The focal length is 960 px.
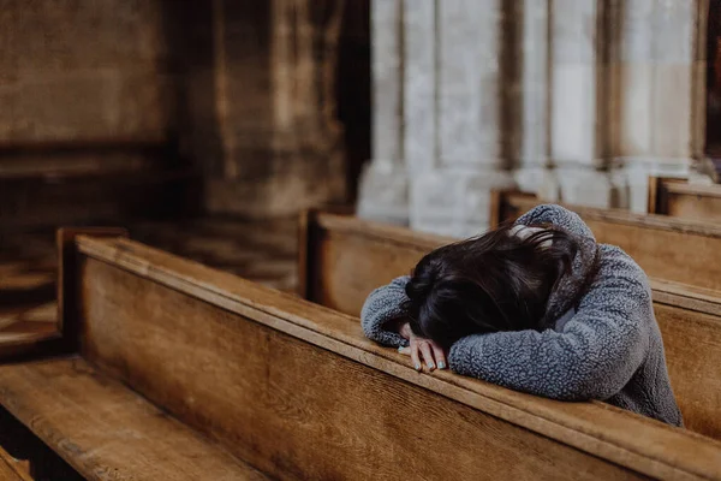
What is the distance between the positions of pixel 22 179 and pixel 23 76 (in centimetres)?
76

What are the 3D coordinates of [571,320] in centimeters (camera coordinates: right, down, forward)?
(30, 12, 138)

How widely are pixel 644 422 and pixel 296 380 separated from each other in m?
0.83

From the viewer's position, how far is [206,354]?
227 cm

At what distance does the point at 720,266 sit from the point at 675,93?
230 centimetres

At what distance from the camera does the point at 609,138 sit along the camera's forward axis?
496 cm

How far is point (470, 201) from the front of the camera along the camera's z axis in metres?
4.85

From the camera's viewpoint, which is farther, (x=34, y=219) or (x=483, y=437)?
(x=34, y=219)

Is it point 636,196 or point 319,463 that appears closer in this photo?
point 319,463

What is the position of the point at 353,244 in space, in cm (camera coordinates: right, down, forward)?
(-2, 1, 338)

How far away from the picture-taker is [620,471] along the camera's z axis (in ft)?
3.94

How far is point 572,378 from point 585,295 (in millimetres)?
155

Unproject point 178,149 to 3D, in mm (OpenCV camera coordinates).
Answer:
(-1516, -755, 7980)

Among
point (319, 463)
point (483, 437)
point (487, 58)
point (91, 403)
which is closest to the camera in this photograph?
point (483, 437)

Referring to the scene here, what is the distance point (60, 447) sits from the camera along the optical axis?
2230 mm

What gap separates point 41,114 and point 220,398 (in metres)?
5.59

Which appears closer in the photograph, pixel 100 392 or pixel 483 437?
pixel 483 437

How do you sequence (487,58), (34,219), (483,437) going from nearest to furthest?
(483,437) → (487,58) → (34,219)

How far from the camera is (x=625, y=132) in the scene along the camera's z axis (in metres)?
4.96

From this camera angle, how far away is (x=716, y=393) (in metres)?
2.02

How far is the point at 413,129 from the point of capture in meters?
5.09

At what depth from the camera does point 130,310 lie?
270 cm

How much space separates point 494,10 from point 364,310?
3.38 metres
